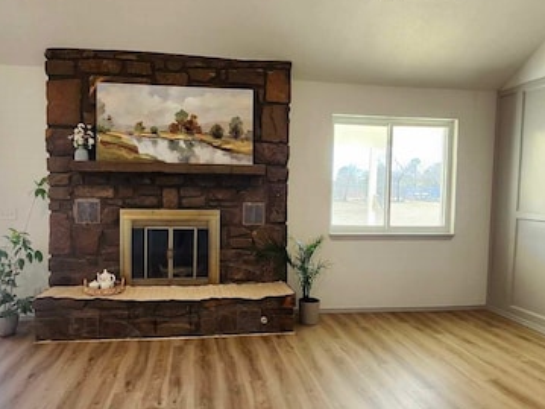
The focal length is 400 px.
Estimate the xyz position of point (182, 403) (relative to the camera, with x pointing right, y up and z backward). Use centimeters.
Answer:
(-61, -133, -266)

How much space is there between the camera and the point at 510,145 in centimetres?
481

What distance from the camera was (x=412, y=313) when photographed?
4888 mm

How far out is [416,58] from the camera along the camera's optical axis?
4416 millimetres

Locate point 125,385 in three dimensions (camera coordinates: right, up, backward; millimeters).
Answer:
(-1083, -1318, -2855)

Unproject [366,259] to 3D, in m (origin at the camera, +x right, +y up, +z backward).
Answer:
(1.08, -0.64, -4.85)

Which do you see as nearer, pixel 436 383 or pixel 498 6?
pixel 436 383

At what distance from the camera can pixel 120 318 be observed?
144 inches

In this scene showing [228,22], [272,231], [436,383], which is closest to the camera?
[436,383]

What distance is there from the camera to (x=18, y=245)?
390cm

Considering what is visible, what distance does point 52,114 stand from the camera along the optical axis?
391 cm

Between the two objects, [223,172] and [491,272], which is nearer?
[223,172]

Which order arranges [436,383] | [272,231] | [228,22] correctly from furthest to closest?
[272,231]
[228,22]
[436,383]

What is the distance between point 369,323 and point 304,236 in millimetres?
1159

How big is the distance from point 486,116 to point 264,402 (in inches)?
165

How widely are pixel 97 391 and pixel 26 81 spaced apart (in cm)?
313

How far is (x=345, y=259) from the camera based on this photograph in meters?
4.79

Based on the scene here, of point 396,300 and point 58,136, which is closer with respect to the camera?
point 58,136

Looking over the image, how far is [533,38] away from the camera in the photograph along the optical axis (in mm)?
4339

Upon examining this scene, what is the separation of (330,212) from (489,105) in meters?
2.30

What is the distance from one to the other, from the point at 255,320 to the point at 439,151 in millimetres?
3033

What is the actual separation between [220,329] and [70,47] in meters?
3.17

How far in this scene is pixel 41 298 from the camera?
3544 mm
